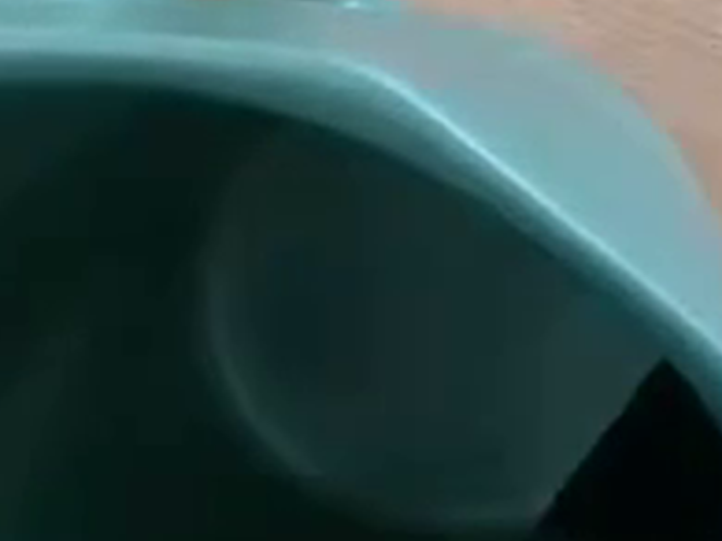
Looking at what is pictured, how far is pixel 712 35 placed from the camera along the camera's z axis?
0.583ft

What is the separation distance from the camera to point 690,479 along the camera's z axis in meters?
0.075

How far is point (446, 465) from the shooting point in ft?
0.452

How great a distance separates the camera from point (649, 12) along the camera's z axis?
0.180 metres
